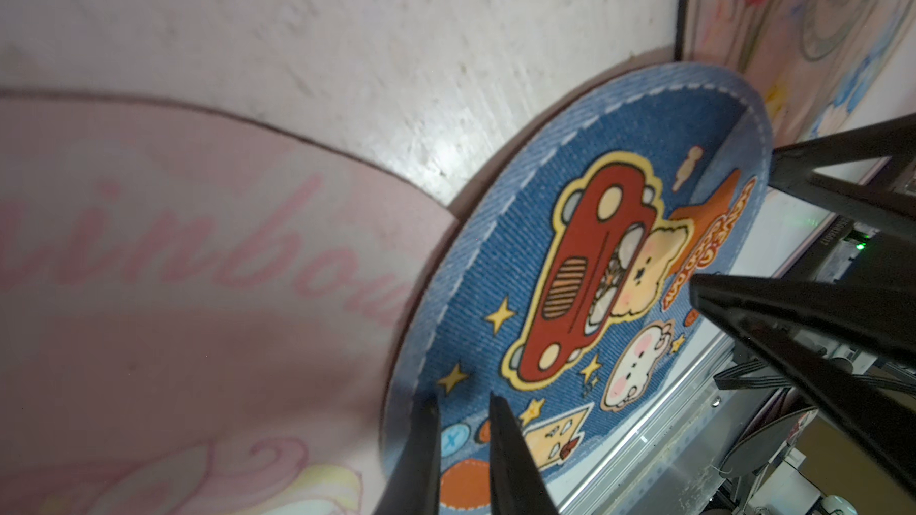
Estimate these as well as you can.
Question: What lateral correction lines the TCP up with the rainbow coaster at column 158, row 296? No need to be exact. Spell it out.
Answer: left: five centimetres

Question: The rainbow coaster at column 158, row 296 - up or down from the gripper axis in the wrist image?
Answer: up

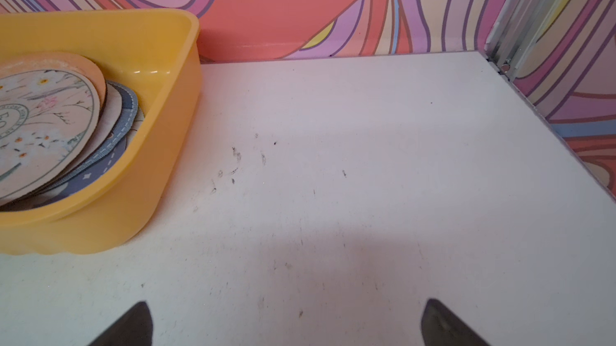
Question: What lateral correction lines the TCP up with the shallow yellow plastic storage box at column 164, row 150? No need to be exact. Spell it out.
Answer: left: ten centimetres

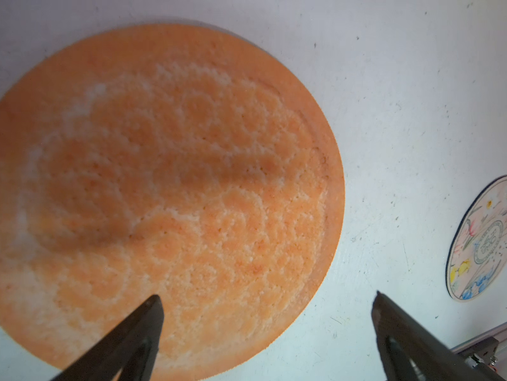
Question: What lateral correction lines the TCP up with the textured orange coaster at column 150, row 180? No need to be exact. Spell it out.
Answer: left: six centimetres

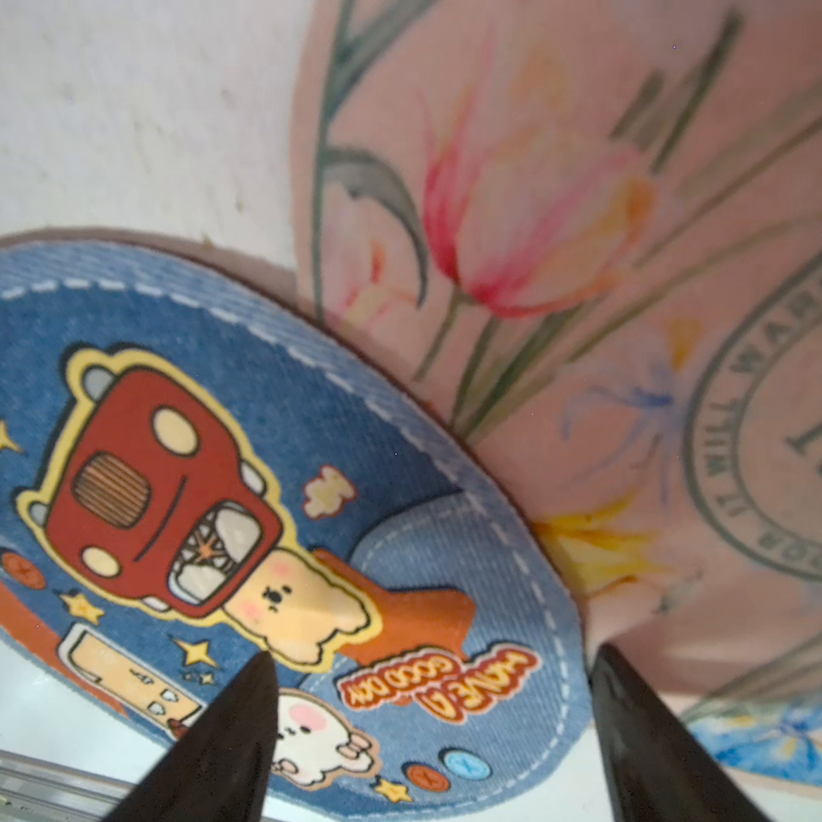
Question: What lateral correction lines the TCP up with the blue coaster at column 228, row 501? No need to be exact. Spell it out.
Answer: left: five centimetres

